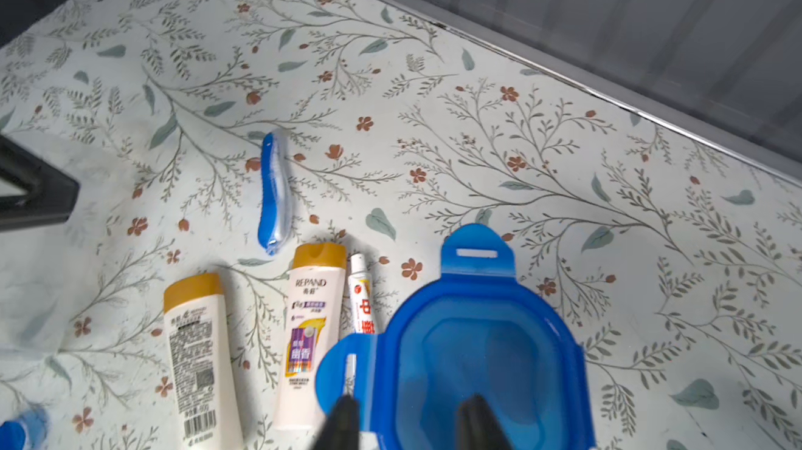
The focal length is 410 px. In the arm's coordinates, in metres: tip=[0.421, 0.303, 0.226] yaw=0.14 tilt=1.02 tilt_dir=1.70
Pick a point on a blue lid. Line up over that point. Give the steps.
Blue lid: at (475, 337)
Where the gripper would land: (415, 433)
Error right in the picture ≈ 0.026 m
Error up in the picture ≈ 0.033 m
Picture right, in the arm's axes = (cos(yaw), sin(yaw)) = (cos(0.14), sin(0.14)) = (0.990, 0.140)
Picture up, in the arm's axes = (-sin(yaw), cos(yaw)) = (-0.140, 0.990)
Move = error right * picture right + error up * picture up = 0.026 * (0.990, 0.140) + 0.033 * (-0.140, 0.990) = (0.021, 0.036) m
Goal = tip + move = (0.421, 0.303) + (0.021, 0.036) = (0.442, 0.339) m
Distance to move = sqrt(0.021^2 + 0.036^2) = 0.042 m
Lined up to begin with (within 0.02 m)? 0.042 >= 0.02, so no
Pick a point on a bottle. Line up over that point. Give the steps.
Bottle: at (317, 272)
Where the gripper would land: (415, 433)
Error right in the picture ≈ -0.072 m
Error up in the picture ≈ 0.102 m
Picture right, in the arm's axes = (cos(yaw), sin(yaw)) = (cos(0.14), sin(0.14)) = (0.990, 0.140)
Picture up, in the arm's axes = (-sin(yaw), cos(yaw)) = (-0.140, 0.990)
Move = error right * picture right + error up * picture up = -0.072 * (0.990, 0.140) + 0.102 * (-0.140, 0.990) = (-0.086, 0.091) m
Goal = tip + move = (0.421, 0.303) + (-0.086, 0.091) = (0.335, 0.394) m
Distance to move = sqrt((-0.086)^2 + 0.091^2) = 0.125 m
Lined up to begin with (within 0.02 m)? 0.125 >= 0.02, so no
